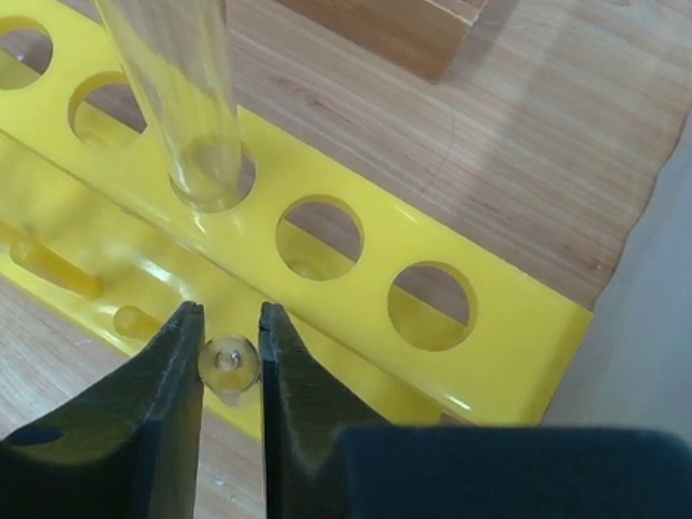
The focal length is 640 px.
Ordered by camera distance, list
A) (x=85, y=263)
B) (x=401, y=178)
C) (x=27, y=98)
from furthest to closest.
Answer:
(x=401, y=178)
(x=85, y=263)
(x=27, y=98)

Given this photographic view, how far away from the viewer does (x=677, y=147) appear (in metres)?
0.269

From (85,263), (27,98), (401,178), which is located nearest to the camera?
(27,98)

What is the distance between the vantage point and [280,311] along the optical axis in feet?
0.453

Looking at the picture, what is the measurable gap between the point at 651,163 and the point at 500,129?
63 mm

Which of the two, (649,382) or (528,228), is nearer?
(649,382)

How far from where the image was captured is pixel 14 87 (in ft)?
0.538

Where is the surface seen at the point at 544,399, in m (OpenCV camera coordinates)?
(0.046, 0.033, 0.159)

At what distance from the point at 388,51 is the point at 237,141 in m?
0.141

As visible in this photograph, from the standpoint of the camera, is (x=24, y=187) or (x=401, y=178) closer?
(x=24, y=187)

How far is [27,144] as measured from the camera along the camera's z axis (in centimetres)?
15.2

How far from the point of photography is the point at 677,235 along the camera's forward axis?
21.2 cm

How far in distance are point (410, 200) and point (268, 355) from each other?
0.160m

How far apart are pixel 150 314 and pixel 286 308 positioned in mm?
90

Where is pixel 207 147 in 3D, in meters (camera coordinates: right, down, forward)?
(-0.029, -0.024, 0.132)

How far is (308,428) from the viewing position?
0.079 m

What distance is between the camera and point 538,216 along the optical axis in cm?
26.5

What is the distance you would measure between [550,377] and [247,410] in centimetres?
10.6

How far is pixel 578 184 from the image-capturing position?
10.63 inches

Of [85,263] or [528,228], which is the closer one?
[85,263]

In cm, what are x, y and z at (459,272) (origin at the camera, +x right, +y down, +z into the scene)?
(2.7, 0.3, 16.2)

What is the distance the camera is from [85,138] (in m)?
0.157

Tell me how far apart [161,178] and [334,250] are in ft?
0.316
